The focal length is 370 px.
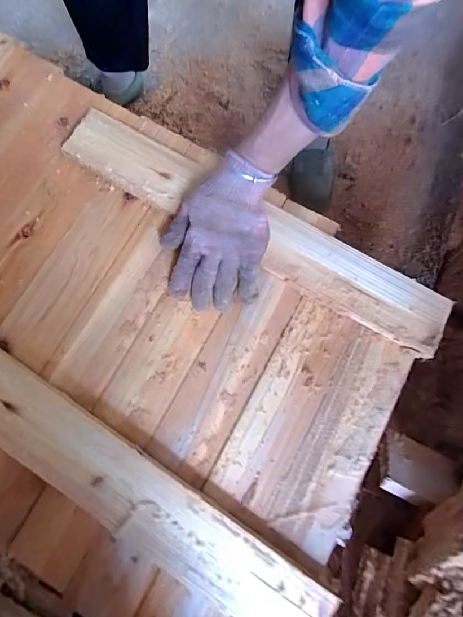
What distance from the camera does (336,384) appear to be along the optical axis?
440mm

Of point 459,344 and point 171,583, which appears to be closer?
point 171,583

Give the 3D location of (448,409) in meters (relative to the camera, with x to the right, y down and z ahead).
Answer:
(0.289, 0.132, 0.539)

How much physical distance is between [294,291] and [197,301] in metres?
0.119

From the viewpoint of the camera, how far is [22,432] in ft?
1.244

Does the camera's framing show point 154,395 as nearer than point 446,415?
Yes

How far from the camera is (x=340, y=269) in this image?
17.32 inches

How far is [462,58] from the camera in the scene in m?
0.874

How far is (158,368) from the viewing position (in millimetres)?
427

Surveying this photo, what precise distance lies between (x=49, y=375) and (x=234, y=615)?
301 millimetres

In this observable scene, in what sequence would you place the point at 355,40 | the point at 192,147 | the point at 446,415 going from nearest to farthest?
the point at 355,40, the point at 192,147, the point at 446,415

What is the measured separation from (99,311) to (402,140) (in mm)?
834

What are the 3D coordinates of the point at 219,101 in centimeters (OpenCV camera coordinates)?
(-3.3, -50.8, 85.6)

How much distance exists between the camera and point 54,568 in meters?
0.390

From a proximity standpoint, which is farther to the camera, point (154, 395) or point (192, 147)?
point (192, 147)

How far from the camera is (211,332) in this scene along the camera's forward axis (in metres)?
0.438

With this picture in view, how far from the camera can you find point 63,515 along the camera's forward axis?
1.308ft

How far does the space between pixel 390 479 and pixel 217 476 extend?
19.3cm

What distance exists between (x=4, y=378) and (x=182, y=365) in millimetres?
187

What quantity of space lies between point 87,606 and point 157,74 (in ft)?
3.291

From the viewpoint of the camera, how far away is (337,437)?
1.421ft

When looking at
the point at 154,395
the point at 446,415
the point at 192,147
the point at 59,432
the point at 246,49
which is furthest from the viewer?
the point at 246,49

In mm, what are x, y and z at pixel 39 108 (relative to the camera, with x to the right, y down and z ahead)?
(-260, -272, 458)
